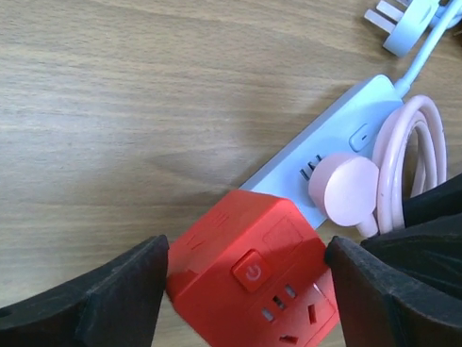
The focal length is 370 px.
Between the red plastic block at pixel 249,282 and the light blue socket block at pixel 348,127, which sits closer to the tool tip? Answer: The red plastic block is nearer.
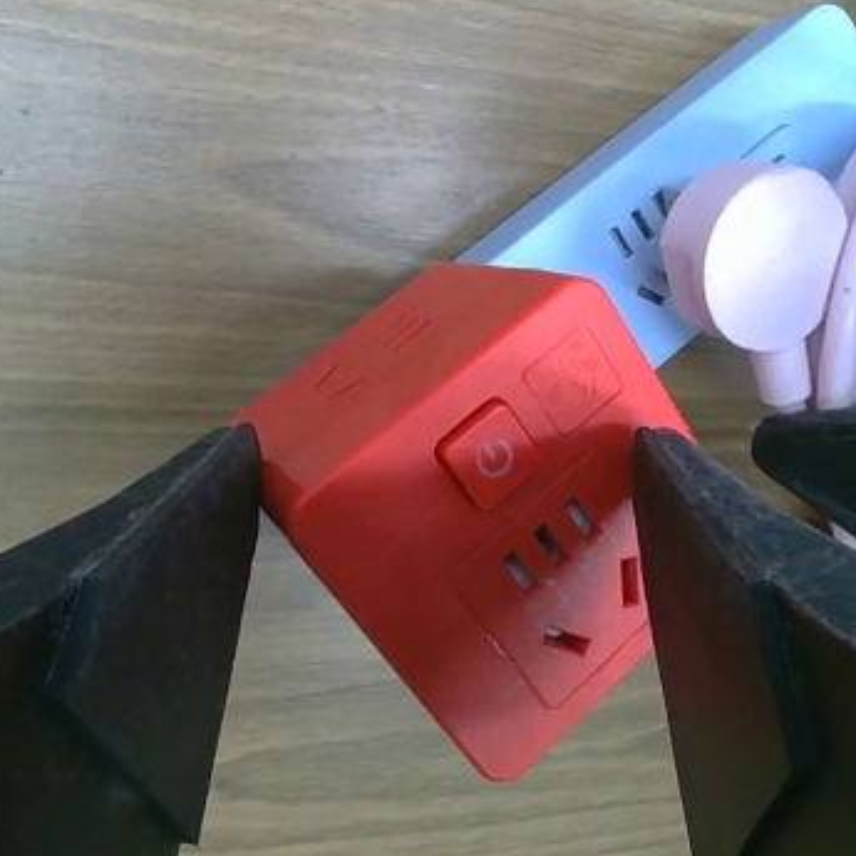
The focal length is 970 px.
Between the pale blue power strip at pixel 795,93 and the plug at pixel 447,450, which sits closer to the tool tip? Answer: The plug is nearer.
